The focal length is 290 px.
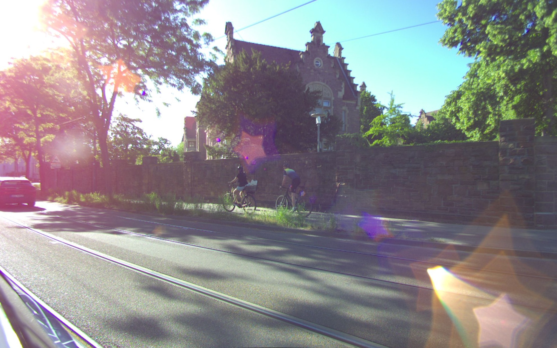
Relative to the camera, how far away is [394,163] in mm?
9466

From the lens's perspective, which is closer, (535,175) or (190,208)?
(535,175)

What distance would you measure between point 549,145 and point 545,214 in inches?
65.4

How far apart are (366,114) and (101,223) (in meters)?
62.5

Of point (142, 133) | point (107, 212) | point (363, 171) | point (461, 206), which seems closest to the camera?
point (461, 206)

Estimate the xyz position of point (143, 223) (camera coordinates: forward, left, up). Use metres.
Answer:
(10.27, 4.63, -1.73)

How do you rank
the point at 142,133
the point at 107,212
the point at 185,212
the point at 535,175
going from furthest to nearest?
the point at 142,133 → the point at 107,212 → the point at 185,212 → the point at 535,175

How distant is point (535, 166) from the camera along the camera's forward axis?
7.23 metres

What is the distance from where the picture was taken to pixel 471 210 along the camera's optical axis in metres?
8.18

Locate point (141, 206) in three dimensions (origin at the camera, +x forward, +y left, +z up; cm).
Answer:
(1355, 621, -151)

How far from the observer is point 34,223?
1028cm

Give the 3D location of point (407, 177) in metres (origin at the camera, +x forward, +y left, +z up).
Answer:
(9.22, -4.24, -0.12)

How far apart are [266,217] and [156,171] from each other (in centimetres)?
1227

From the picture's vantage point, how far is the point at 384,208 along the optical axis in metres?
9.61

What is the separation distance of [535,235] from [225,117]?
15.9 metres

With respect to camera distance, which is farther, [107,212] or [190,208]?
[107,212]

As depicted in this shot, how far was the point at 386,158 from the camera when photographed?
9.61 meters

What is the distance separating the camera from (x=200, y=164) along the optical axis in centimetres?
1574

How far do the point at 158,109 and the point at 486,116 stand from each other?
2002 cm

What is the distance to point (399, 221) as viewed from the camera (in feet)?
28.2

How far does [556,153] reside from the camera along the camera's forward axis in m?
7.21

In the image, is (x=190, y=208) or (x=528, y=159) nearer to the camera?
(x=528, y=159)

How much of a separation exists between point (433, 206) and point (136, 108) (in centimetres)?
1921
